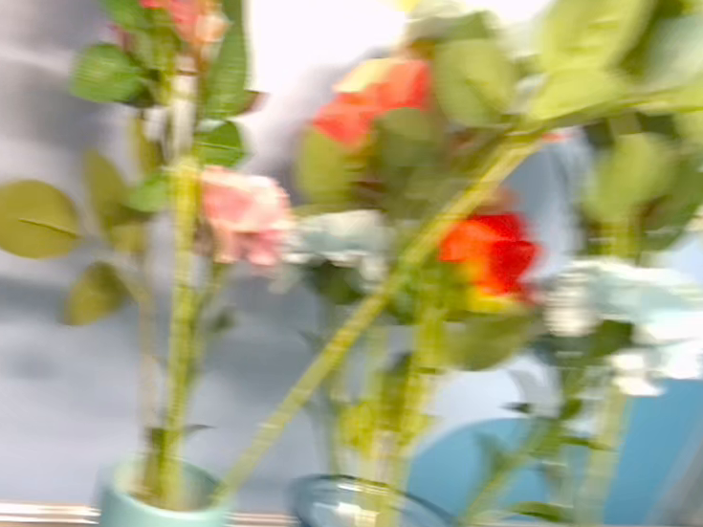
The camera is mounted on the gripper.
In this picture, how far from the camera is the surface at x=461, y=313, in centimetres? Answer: 38.8 centimetres
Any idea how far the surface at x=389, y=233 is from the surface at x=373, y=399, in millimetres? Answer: 83 millimetres
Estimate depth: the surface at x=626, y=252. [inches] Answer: 14.2 inches
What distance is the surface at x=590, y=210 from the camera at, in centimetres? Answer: 35.4 centimetres
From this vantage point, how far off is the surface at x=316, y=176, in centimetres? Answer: 40.5 centimetres
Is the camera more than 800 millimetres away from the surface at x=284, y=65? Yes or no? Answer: no
